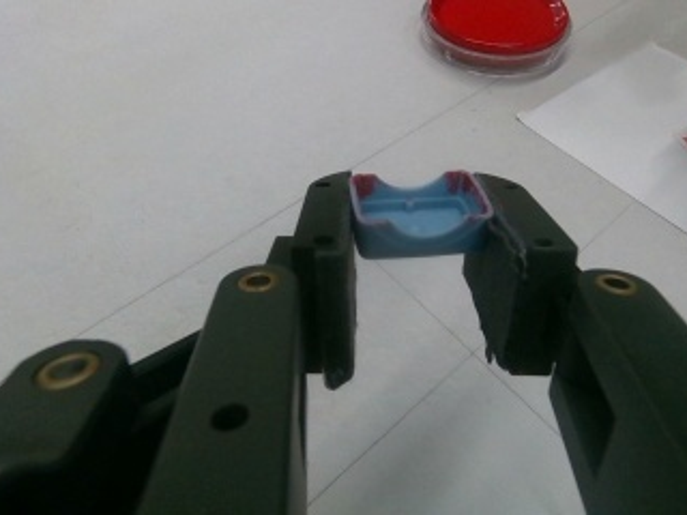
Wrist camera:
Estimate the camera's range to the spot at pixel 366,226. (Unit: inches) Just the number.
3.0

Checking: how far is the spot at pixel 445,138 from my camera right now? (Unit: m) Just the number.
0.211

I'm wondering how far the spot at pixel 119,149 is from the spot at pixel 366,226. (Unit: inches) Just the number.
7.1

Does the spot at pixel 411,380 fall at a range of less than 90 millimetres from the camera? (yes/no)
No

